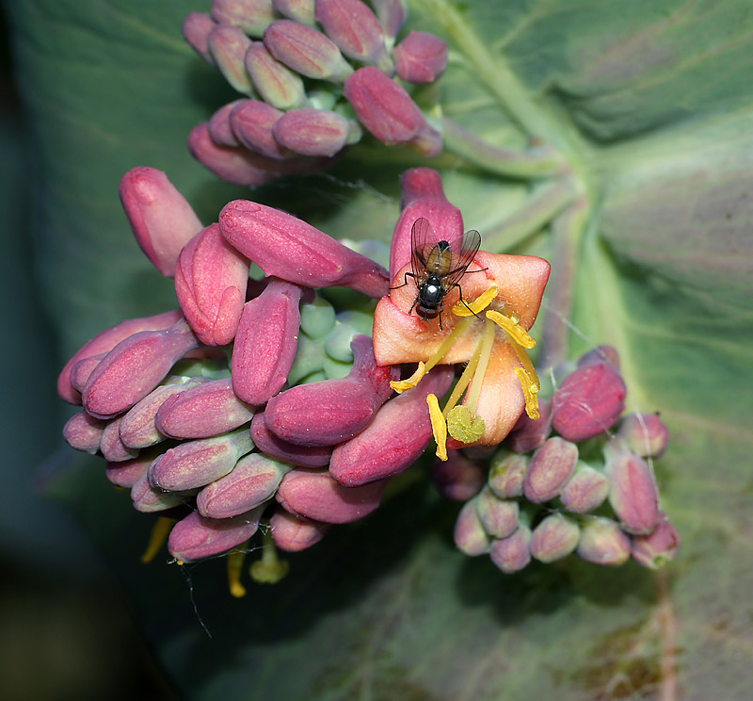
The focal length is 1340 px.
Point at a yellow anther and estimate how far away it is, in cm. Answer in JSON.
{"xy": [438, 426], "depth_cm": 9.4}
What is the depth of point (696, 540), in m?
0.13
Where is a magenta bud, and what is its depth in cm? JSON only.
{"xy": [298, 251], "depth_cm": 9.6}
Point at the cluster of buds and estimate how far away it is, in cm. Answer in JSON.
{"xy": [568, 480], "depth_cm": 10.7}
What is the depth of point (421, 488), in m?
0.14
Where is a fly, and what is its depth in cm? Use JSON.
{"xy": [437, 267], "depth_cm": 9.6}
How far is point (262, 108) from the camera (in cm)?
11.0
